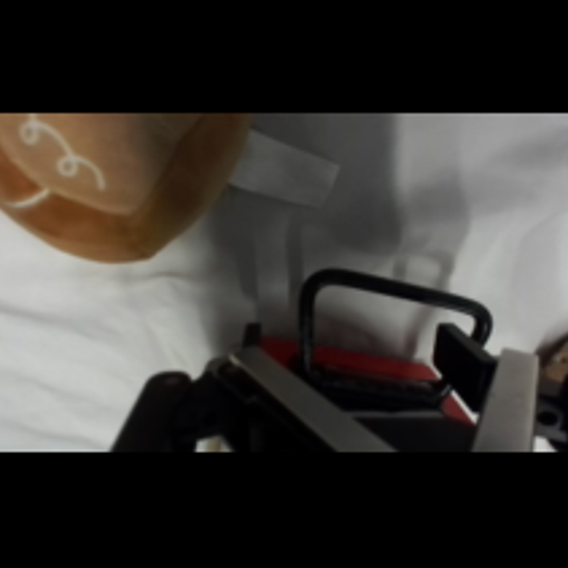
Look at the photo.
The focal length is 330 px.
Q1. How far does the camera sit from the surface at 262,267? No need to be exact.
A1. 20 cm

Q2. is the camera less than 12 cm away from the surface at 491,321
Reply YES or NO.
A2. NO

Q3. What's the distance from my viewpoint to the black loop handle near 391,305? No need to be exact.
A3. 22 cm

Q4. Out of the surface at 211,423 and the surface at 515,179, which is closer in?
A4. the surface at 211,423

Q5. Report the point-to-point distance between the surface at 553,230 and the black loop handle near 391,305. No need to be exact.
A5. 11 cm

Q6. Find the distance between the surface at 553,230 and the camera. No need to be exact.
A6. 20 cm

